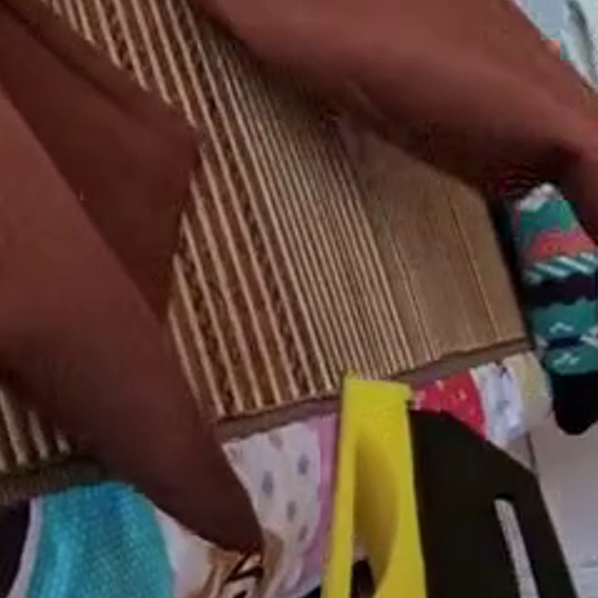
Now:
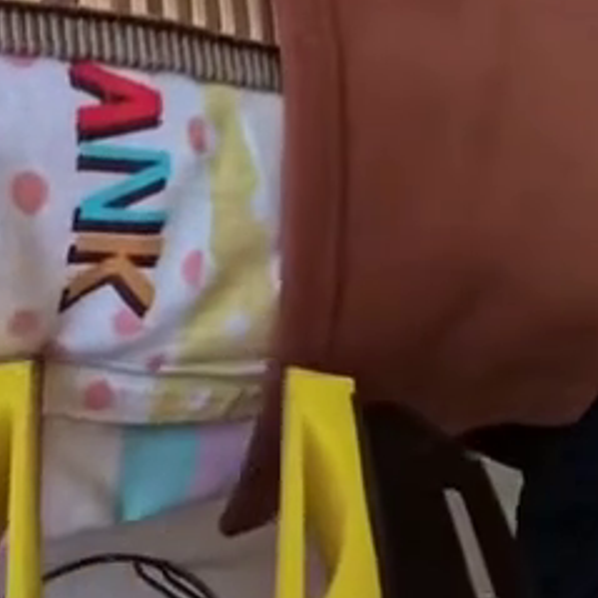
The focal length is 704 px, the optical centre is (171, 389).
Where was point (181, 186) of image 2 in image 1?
out of view
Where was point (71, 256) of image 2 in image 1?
out of view
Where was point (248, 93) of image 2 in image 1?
out of view
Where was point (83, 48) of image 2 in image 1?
out of view
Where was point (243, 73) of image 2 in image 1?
out of view
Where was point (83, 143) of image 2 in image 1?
out of view
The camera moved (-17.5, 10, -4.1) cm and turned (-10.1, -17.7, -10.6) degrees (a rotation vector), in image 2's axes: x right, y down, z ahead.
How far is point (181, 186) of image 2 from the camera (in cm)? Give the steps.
Same point in image 1: out of view, so can't triangulate
Depth by eye ≈ 19.8 cm
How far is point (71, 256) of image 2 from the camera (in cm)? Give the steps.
Same point in image 1: out of view, so can't triangulate
Depth by eye ≈ 18.9 cm
